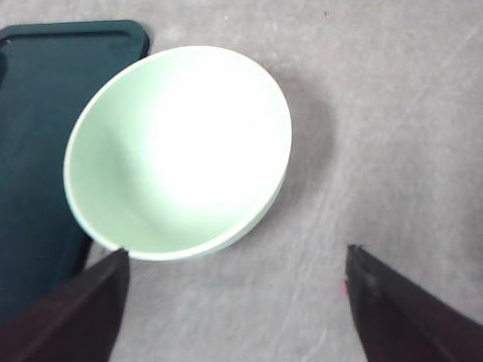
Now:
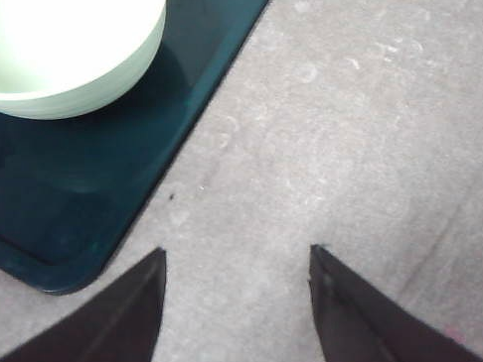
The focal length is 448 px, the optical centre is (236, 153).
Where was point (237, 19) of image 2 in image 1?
hidden
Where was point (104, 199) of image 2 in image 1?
[48, 274]
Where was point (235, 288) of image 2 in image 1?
[166, 310]
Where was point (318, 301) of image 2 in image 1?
on the gripper
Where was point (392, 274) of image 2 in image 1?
[288, 254]
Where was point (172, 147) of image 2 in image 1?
hidden
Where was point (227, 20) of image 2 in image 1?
hidden
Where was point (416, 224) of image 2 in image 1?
[300, 205]
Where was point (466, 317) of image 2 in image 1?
hidden
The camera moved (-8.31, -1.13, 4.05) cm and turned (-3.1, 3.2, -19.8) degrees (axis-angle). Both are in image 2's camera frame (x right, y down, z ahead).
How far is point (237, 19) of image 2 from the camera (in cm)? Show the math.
In image 1: hidden, so can't triangulate
Depth by eye ≈ 30.2 cm
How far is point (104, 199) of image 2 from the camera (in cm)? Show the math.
In image 1: (48, 274)
Lens distortion: small
Corrected for the turn = (48, 274) rotated by (3.1, -3.2, 19.8) degrees = (-6, 176)
Parallax in x = -6 - 104 = -110 px
Pixels from centre = -6 - 236 = -242 px
Depth = (focal length × move right - pixels from centre × move ahead) / parallax = (448 × (-8.31) - (-242) × 4.05) / (-110) = (-3722.88 - (-980.1)) / (-110) = -2742.78 / (-110) = 24.9 cm
